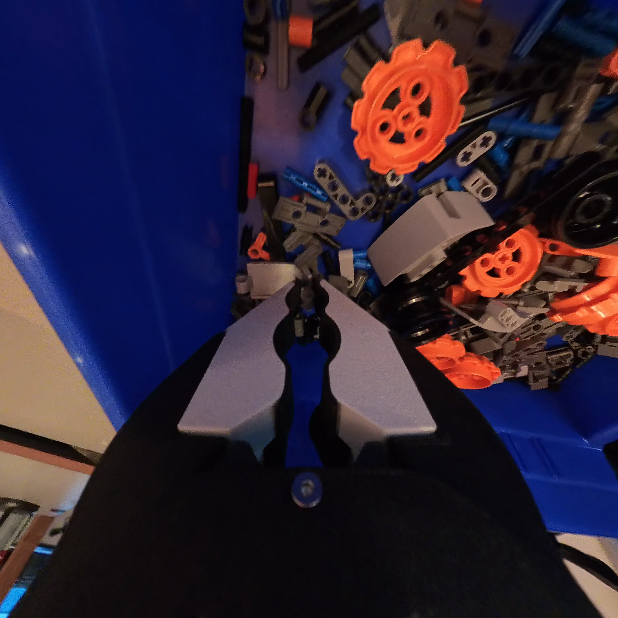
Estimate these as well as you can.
Depth to pixel column 178, row 240, please. (Unit: centimeters) Just the number.

8.4

What's the distance to pixel column 103, row 444 from the camera position in centimeters? Just the number.

101.6

For the log: distance between pixel column 532, row 440 and pixel column 103, row 444 in centimeters? Just the number.

134.6

I'm wondering how far pixel column 394, row 91 is from pixel column 417, row 212. (Unit: centimeters) Just the number.

4.6

Give the depth of pixel column 532, row 440 relative to the camera. (Unit: centimeters) Just the number.

18.0

Is pixel column 593, row 540 in front of pixel column 417, row 212, as seen from the camera? (Y/N)

N

Which of pixel column 394, row 91 and pixel column 374, row 241 is at the front, depth-wise?

pixel column 394, row 91

Not the pixel distance, the real one: how far is pixel column 593, row 540 from pixel column 178, row 240 in centimeters? Just the number.

182.5

